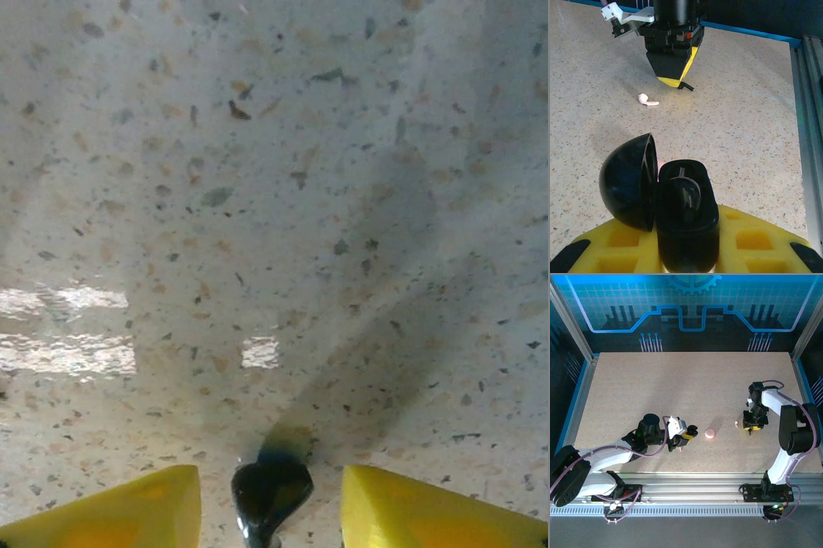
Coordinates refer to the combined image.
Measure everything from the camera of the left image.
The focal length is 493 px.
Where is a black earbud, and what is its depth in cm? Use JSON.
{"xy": [269, 492], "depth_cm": 9.5}
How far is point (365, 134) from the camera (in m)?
0.069
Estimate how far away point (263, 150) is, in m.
0.070
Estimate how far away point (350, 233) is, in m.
0.076
